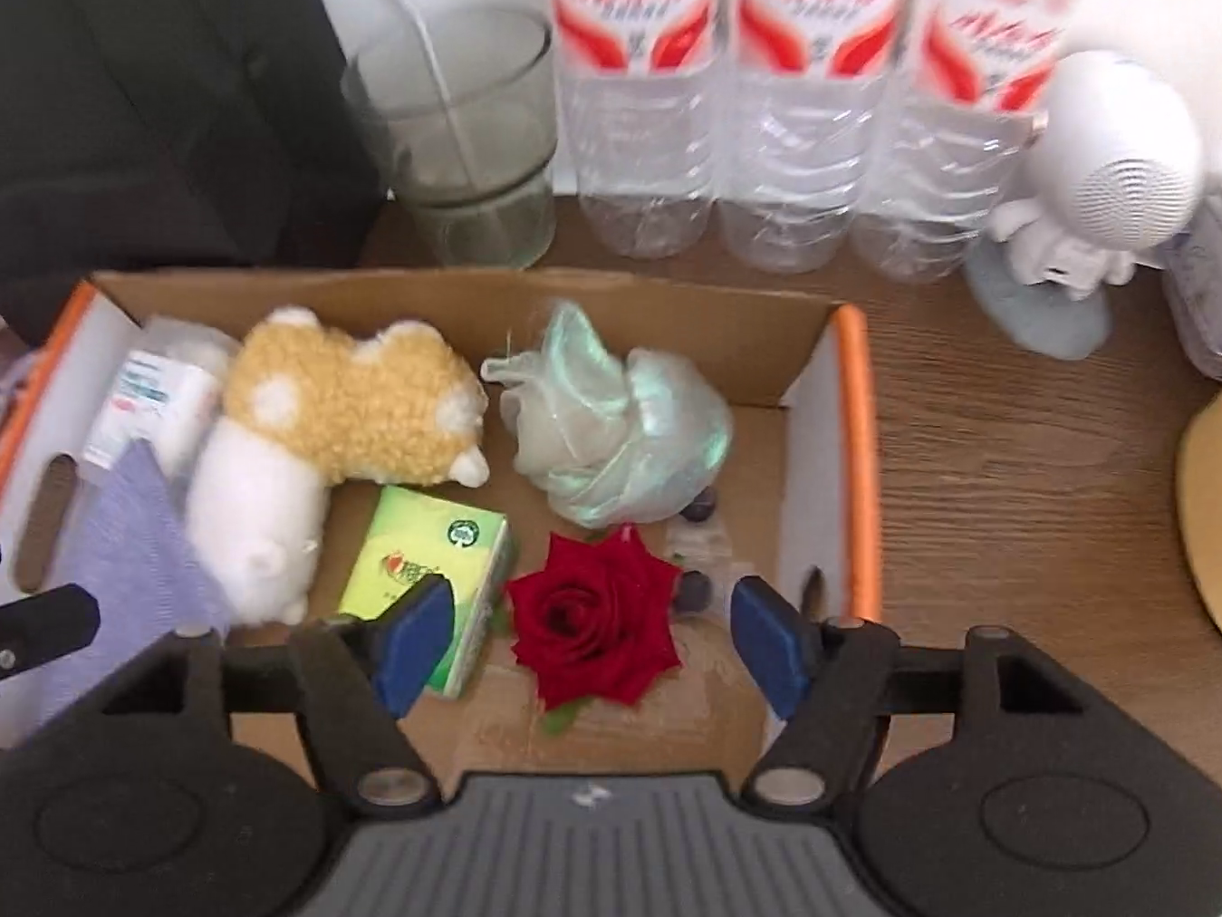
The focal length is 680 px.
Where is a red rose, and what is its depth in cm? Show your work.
Position in the image: (598, 620)
Endpoints: (601, 540), (615, 703)
Size in pixels = √((615 - 601)² + (703 - 540)²) = 164 px
Real size ≈ 5.2 cm
Distance from the camera = focal length · real size / size in pixels = 680 · 5.2 / 164 = 21.6 cm
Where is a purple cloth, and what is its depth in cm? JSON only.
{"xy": [140, 547], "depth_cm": 21.2}
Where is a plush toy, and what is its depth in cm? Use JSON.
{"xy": [322, 429], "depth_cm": 22.1}
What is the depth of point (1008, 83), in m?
0.18
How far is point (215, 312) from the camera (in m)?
0.25
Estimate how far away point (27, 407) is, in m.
0.22
